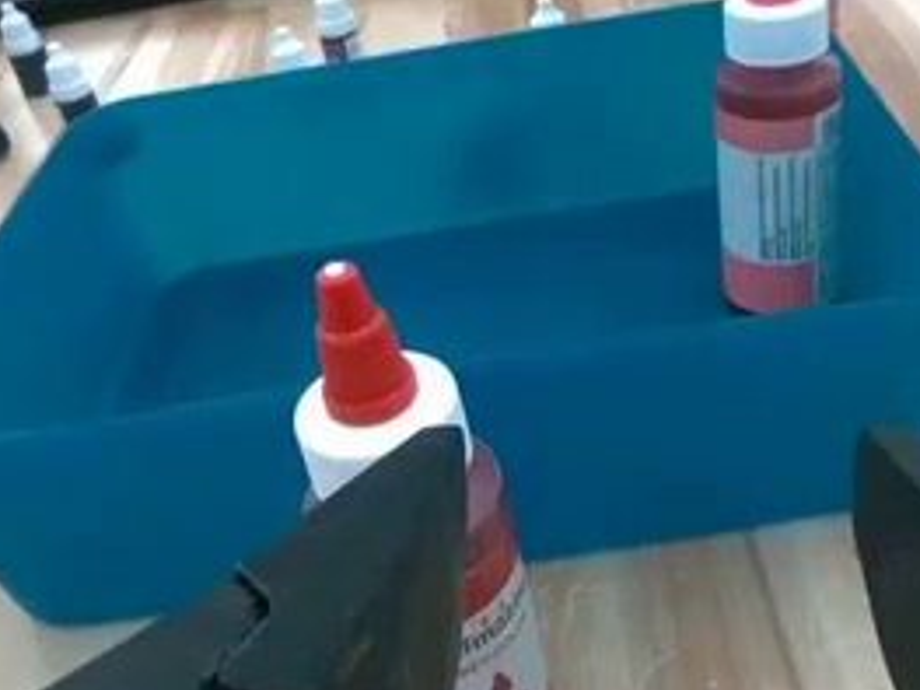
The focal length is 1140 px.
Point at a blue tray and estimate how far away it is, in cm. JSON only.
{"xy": [491, 162], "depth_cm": 41.2}
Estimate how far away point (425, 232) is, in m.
0.42
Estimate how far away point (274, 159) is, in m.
0.41
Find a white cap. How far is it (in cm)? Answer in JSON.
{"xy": [334, 446], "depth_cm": 17.3}
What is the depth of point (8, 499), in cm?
25.8
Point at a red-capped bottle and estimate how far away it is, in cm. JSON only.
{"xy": [383, 394], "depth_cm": 17.3}
